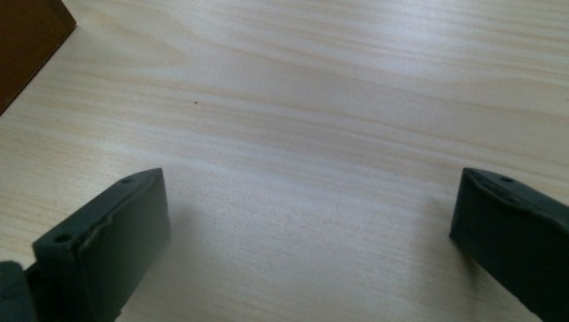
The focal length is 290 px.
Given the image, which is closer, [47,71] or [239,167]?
[239,167]

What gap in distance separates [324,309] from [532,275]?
2.03 inches

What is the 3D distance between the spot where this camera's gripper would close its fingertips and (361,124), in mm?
30

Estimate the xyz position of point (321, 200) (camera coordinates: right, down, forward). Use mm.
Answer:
(13, 14, 101)

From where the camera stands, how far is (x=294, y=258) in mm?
93

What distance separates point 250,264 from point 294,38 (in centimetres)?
10.5

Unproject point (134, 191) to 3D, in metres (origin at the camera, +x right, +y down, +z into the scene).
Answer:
(-0.036, 0.007, 0.070)

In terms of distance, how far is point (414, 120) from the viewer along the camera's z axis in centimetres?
11.7

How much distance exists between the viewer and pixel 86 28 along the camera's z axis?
14.4cm

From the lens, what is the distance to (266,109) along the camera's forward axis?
0.399 ft

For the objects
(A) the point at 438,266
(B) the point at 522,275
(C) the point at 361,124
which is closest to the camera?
(B) the point at 522,275

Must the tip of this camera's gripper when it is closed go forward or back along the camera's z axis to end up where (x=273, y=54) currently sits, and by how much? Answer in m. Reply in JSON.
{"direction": "forward", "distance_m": 0.023}

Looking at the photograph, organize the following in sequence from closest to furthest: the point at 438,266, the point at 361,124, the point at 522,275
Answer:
1. the point at 522,275
2. the point at 438,266
3. the point at 361,124

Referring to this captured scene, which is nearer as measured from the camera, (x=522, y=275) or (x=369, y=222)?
(x=522, y=275)

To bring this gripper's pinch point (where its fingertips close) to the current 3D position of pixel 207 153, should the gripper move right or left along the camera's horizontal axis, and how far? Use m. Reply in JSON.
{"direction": "left", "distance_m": 0.038}

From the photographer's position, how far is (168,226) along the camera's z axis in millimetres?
97

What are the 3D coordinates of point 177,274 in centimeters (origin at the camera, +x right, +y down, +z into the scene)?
(-3.4, 3.7, 9.4)

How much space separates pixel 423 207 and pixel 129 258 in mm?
90

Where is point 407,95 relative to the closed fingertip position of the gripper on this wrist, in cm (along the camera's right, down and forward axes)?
(4.4, -3.4, 1.2)

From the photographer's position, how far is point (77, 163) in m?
0.112

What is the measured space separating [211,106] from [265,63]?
32 mm

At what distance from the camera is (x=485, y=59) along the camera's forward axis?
133 millimetres

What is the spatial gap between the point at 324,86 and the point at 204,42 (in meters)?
0.062

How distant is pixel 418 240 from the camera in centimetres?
9.5

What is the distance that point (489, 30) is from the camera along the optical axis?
140mm

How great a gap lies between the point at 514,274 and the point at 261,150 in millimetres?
82

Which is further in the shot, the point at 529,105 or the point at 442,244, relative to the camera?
the point at 529,105
